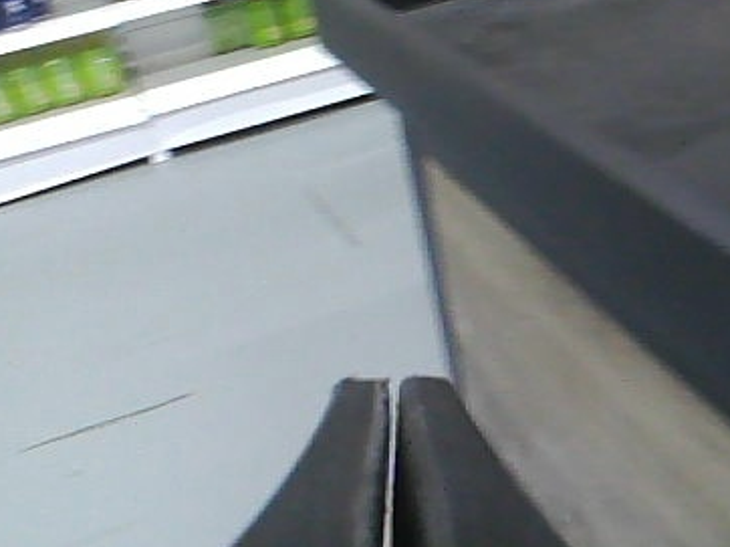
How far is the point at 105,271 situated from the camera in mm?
2333

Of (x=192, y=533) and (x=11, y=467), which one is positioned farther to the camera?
(x=11, y=467)

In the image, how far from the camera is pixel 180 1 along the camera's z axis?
2.79 meters

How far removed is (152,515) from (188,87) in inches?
64.89

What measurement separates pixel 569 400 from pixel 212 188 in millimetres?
1769

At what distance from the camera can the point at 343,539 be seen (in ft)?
0.27

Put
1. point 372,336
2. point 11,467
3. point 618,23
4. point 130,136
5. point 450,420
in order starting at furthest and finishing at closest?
point 130,136 → point 372,336 → point 11,467 → point 618,23 → point 450,420

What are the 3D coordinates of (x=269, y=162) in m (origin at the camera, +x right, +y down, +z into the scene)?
(-0.265, -0.304, 2.729)

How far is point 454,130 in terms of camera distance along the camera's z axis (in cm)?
86.9

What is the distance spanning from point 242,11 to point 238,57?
0.15 metres

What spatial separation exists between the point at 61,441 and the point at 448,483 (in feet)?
5.91

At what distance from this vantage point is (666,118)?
822mm

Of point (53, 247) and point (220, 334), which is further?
point (53, 247)

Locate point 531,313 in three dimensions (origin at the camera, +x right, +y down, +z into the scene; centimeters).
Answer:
(17.3, 4.3, 104.2)

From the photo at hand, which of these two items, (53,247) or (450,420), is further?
(53,247)

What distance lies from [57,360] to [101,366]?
11.0 centimetres

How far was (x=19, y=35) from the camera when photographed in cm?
269.8

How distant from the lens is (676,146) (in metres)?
0.77

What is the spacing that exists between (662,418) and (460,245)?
447mm

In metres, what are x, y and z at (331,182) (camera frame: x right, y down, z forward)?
(-0.087, -0.231, 2.535)

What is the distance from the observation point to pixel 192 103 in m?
2.84

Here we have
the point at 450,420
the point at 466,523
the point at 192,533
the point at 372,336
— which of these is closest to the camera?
the point at 466,523

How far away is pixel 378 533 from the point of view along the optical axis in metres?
0.09
